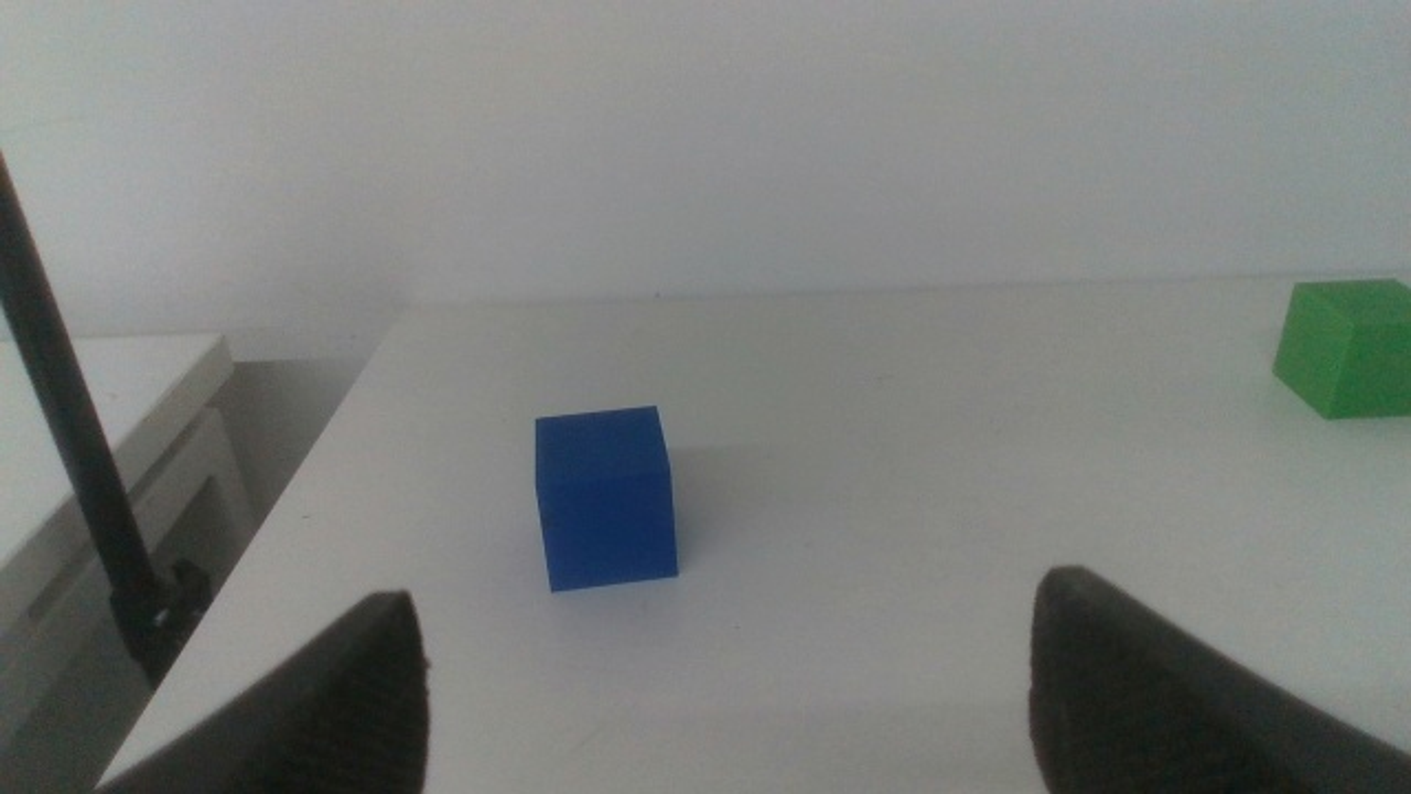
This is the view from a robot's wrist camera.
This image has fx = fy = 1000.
How broad is the blue cube?
A: 1.0 inches
B: 1.9 inches
B
Range to the blue cube?
A: 7.4 inches
B: 14.3 inches
C: 27.5 inches
B
